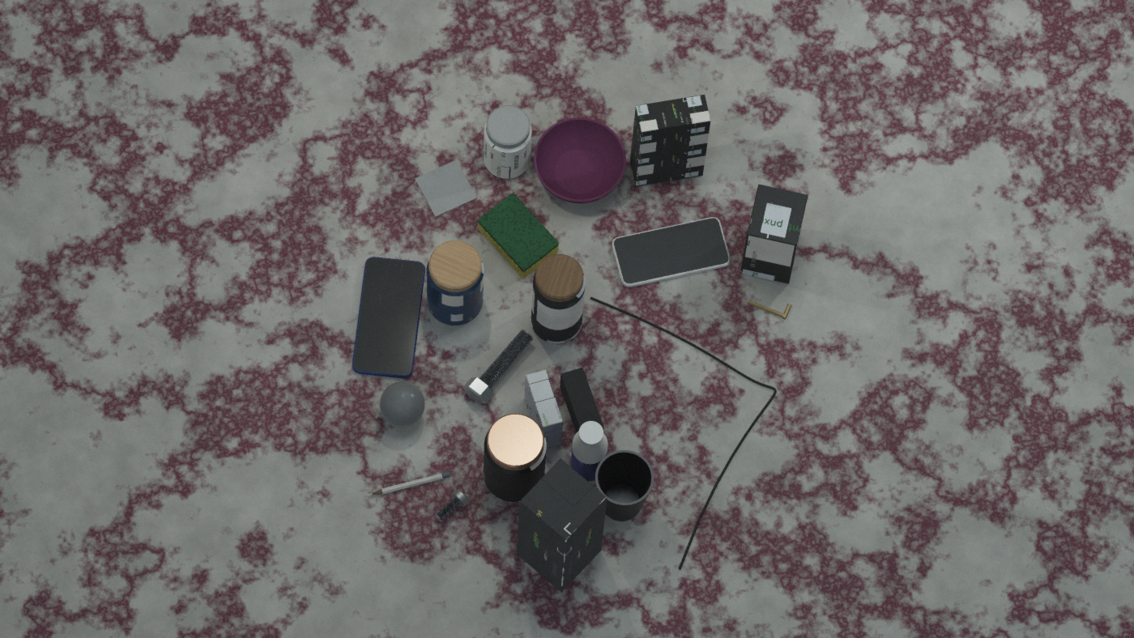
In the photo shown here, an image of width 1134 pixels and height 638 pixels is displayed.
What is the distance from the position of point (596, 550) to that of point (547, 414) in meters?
0.178

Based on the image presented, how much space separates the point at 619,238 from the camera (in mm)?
5266

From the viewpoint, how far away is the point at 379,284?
17.166 feet

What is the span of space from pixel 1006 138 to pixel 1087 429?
0.410 m

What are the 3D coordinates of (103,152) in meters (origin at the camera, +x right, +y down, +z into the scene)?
(-0.594, -0.213, 5.299)

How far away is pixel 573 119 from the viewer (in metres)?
5.289

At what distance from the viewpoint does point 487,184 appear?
5298 mm

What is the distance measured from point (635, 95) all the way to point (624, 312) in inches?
12.01

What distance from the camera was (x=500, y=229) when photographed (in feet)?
17.203

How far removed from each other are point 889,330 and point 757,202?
24.7 centimetres

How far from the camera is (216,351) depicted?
5.200 meters

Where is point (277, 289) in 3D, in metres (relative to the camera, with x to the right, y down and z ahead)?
(-0.366, -0.037, 5.235)

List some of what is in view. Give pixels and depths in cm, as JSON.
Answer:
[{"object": "tile", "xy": [445, 188], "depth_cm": 529.1}, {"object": "box", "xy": [560, 525], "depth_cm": 492.0}]

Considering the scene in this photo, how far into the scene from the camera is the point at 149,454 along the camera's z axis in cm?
514.6

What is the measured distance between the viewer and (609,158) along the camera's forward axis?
530.2 cm
